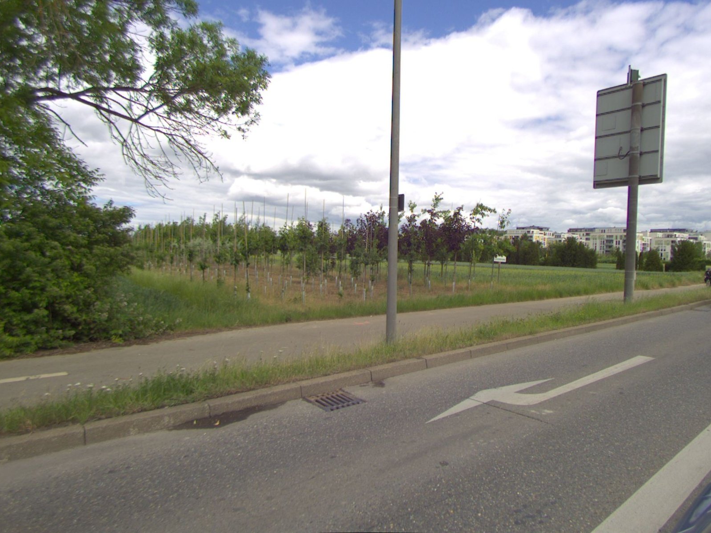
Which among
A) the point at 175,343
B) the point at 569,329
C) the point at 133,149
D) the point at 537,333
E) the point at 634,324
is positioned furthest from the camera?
the point at 133,149

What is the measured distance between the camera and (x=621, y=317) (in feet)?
33.8

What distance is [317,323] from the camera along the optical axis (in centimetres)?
1269

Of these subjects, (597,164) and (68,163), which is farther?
(597,164)

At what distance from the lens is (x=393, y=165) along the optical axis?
7.58 metres

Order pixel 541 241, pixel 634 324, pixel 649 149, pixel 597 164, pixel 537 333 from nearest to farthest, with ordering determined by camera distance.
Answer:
pixel 537 333, pixel 634 324, pixel 649 149, pixel 597 164, pixel 541 241

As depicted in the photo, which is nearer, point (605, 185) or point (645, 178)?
point (645, 178)

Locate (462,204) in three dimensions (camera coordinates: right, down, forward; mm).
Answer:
(7148, -3933, 28974)

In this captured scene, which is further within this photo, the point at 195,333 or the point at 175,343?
the point at 195,333

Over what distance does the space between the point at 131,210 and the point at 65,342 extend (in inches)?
126

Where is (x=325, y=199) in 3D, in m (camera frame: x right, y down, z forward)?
(-1.46, -3.16, 21.57)

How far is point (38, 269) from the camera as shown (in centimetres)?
826

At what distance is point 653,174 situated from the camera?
14.4 meters

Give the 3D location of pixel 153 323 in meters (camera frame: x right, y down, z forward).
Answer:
(-4.62, 1.26, 10.30)

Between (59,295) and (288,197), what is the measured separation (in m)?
11.8

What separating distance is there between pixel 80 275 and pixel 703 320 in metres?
14.6

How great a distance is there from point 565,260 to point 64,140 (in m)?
76.0

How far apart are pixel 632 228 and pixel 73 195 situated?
16.0m

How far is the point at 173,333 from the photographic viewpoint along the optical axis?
1046cm

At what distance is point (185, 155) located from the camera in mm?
11062

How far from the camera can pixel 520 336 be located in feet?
25.4

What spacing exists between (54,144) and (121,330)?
5356 millimetres

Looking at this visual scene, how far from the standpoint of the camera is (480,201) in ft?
91.6
